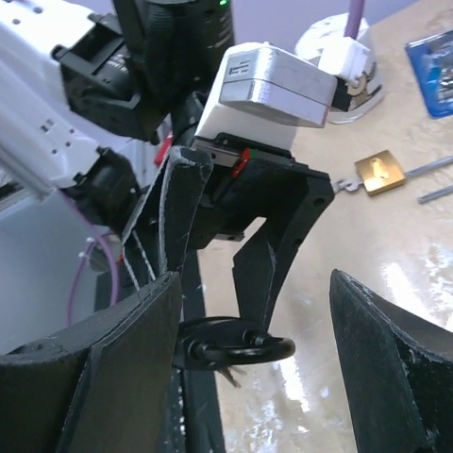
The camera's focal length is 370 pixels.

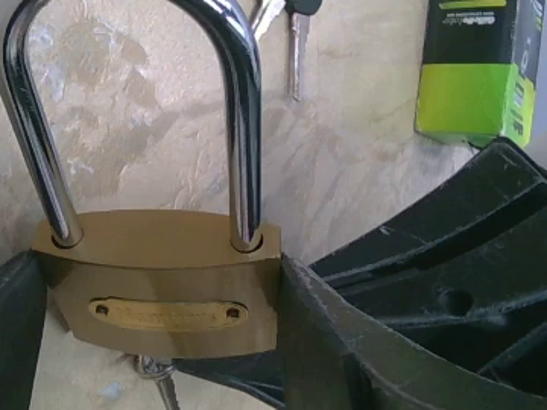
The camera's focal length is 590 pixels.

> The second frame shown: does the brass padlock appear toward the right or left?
left
